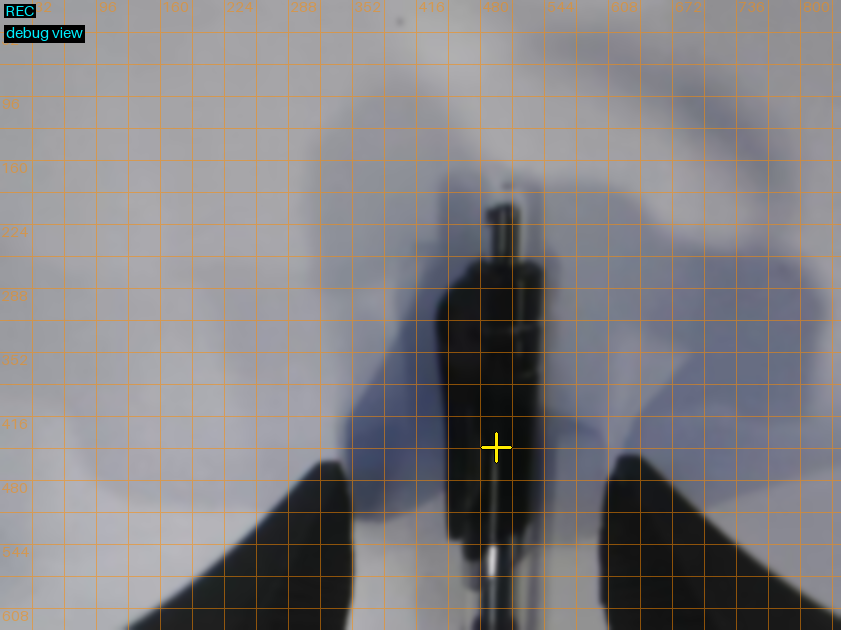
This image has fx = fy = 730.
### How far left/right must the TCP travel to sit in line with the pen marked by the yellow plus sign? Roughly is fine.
Right 4mm

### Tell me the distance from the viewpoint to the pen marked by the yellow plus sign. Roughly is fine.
111mm

